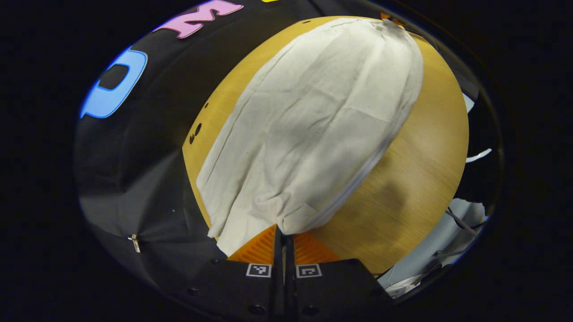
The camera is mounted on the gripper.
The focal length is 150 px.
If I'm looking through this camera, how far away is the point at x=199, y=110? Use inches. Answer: 19.3 in
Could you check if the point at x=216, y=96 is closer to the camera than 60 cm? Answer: yes
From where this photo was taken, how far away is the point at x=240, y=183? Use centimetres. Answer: 20.8 cm
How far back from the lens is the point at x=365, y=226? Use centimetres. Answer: 10.3 cm
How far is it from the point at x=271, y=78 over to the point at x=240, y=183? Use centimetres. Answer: 22.3 cm
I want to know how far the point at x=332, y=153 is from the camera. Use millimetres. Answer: 127 mm
